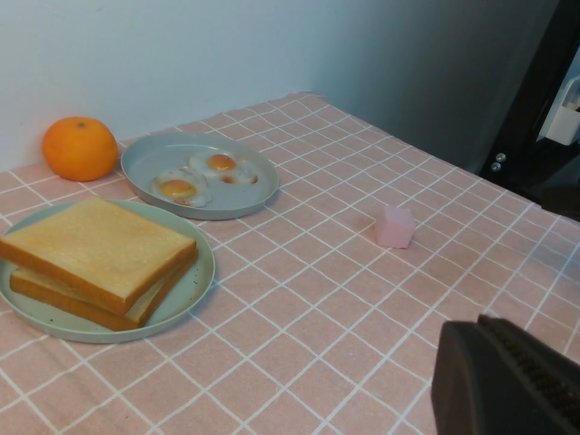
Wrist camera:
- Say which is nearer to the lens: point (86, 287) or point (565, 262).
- Point (86, 287)
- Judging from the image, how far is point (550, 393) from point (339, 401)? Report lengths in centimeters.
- About 40.8 cm
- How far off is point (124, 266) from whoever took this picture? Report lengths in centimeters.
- About 47.2 cm
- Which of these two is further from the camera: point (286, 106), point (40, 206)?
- Point (286, 106)
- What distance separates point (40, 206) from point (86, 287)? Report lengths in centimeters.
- About 19.5 cm
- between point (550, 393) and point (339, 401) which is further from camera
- Point (339, 401)
